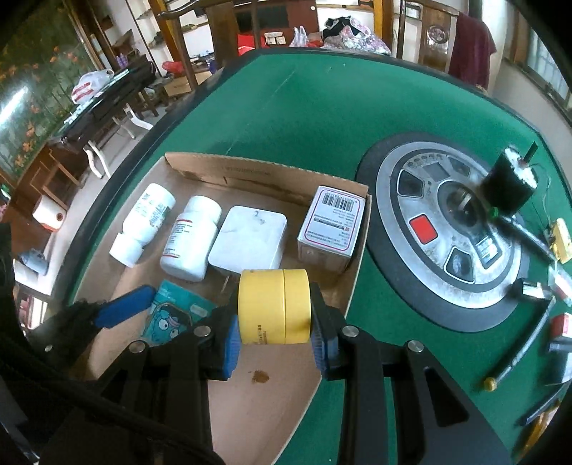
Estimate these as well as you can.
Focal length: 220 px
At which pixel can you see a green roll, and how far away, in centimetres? no green roll in view
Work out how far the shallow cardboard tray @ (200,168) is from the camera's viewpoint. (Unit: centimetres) 19.3 centimetres
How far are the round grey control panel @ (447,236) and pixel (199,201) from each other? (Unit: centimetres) 20.5 centimetres
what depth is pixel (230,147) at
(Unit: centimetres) 23.7 centimetres
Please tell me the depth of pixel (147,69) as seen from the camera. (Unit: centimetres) 101.2 centimetres
